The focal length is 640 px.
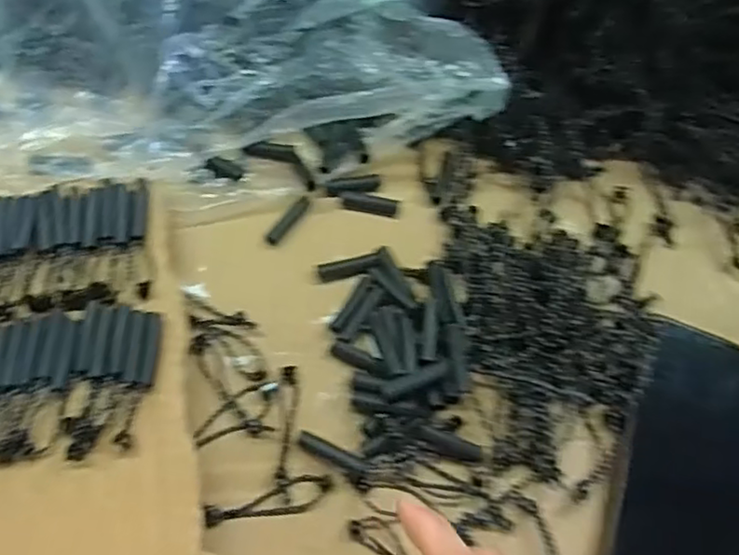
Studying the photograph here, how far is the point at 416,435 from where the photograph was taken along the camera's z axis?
0.348 meters

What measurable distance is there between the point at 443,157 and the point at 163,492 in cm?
26.1

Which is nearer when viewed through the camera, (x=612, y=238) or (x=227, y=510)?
(x=227, y=510)

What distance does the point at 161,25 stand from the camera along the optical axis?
352 millimetres

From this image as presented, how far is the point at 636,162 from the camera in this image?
44.2 cm

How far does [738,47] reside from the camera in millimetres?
410

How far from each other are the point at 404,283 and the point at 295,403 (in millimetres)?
94

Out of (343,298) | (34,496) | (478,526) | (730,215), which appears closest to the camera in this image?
(34,496)

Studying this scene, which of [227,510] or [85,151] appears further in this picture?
[85,151]

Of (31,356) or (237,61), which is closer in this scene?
(31,356)

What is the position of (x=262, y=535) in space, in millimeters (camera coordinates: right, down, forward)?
(-55, 128, 327)

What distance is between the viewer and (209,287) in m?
0.369

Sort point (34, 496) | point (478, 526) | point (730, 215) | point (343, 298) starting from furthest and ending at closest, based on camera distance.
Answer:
point (730, 215) → point (343, 298) → point (478, 526) → point (34, 496)

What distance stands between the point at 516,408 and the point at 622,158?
0.639ft

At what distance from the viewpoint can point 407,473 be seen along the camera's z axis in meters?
0.348

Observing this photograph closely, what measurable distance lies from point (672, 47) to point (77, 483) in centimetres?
42.1

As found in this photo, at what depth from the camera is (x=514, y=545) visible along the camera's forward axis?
34.0cm

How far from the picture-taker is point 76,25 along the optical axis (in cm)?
35.9

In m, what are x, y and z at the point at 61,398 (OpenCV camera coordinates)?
(-0.157, 0.062, 0.314)

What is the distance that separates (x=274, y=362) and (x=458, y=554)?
0.481ft

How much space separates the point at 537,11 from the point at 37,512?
39.9cm

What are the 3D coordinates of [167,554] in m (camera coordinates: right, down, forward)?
(-0.091, 0.123, 0.287)

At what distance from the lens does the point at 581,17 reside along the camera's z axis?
1.380ft
